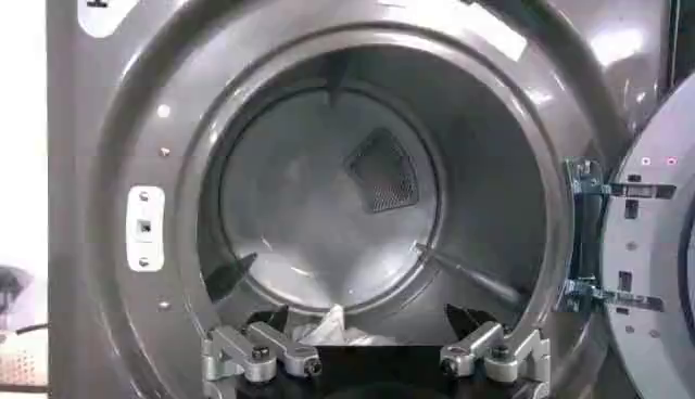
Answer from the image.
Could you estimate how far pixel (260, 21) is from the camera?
15.9 centimetres
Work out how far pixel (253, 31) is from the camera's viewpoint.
16.0 centimetres
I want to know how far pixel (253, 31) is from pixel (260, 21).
0.6 centimetres
